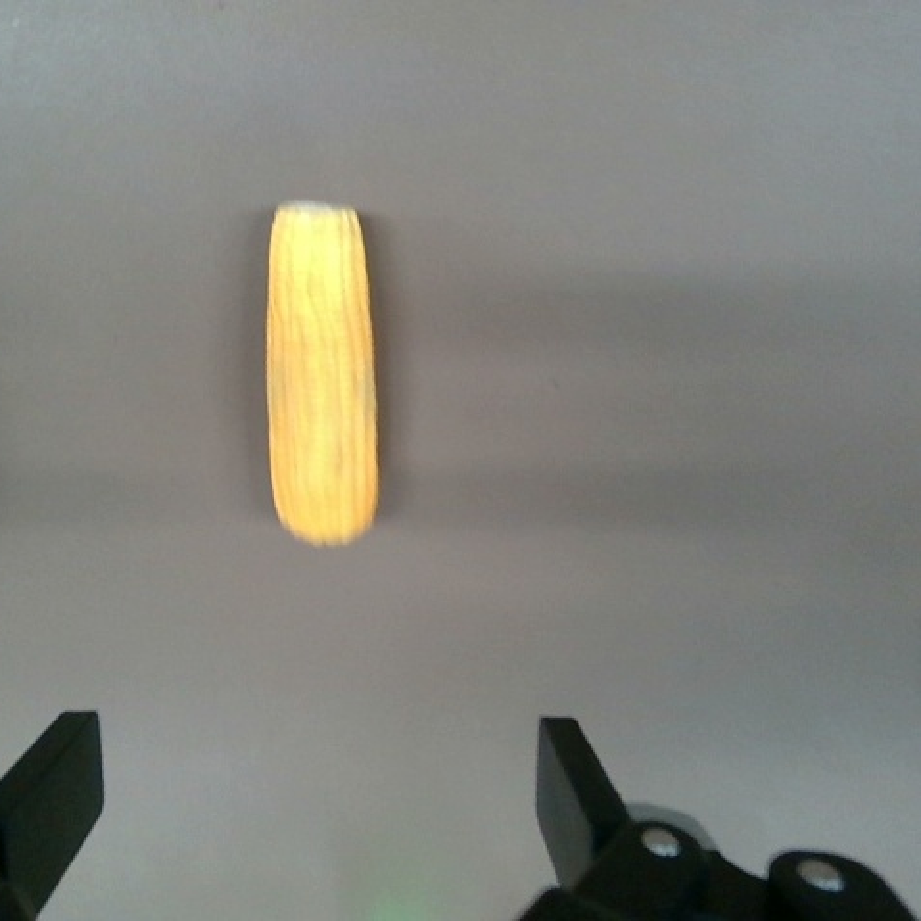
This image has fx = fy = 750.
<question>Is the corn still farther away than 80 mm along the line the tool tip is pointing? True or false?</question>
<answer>true</answer>
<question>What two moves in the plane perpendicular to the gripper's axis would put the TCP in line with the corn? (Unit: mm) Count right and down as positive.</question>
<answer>(-9, -79)</answer>
